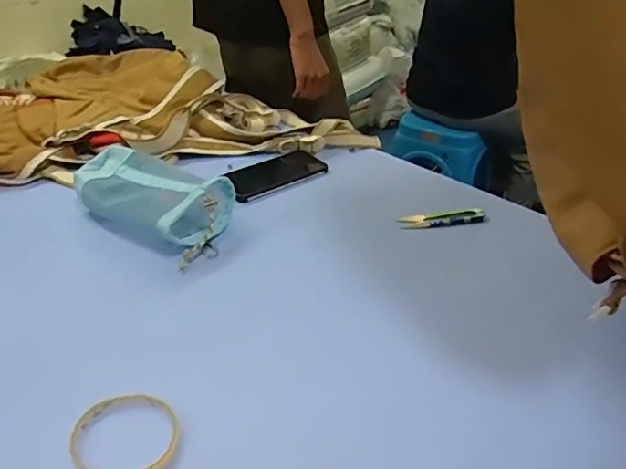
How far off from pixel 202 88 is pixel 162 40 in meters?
1.448

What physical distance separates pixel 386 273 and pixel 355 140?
1.076 ft

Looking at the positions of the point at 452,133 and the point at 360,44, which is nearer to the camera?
the point at 452,133

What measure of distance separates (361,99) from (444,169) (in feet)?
4.255

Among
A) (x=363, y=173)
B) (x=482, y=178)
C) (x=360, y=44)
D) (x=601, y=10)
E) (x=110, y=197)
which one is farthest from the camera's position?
(x=360, y=44)

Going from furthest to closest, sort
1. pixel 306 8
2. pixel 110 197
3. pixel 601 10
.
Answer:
1. pixel 306 8
2. pixel 110 197
3. pixel 601 10

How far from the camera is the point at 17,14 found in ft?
6.213

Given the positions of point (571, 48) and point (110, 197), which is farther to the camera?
point (110, 197)

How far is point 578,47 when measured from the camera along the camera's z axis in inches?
12.56

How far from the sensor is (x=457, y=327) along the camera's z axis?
551 mm

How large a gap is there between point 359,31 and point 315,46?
1.562 metres

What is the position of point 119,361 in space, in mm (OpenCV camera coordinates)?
(-204, 134, 535)

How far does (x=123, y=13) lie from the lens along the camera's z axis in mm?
2131

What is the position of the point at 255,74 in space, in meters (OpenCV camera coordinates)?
(-0.144, -0.403, 1.283)

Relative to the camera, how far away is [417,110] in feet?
5.937

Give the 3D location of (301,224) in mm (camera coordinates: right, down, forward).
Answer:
(-15, -13, 690)

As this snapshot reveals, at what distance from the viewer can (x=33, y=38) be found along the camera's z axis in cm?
194.8

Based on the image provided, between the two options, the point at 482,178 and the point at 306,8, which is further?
the point at 482,178

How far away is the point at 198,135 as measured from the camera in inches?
34.75

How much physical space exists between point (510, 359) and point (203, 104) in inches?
25.69

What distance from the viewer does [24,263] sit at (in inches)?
23.83

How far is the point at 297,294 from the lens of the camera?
1.977 ft

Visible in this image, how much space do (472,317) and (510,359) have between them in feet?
0.218
